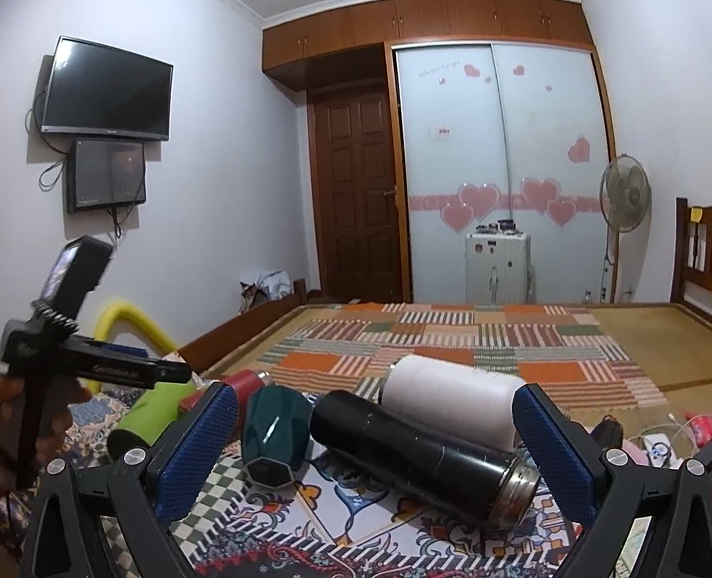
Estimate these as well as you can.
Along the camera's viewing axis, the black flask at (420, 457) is 218 millimeters out.
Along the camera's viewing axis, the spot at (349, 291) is 3104 millimeters out.
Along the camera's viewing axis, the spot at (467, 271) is 1823 millimeters out.
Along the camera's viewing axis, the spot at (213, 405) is 96 millimeters out.
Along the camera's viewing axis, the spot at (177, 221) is 1557 millimeters out.
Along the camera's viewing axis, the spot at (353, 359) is 977 millimeters out.
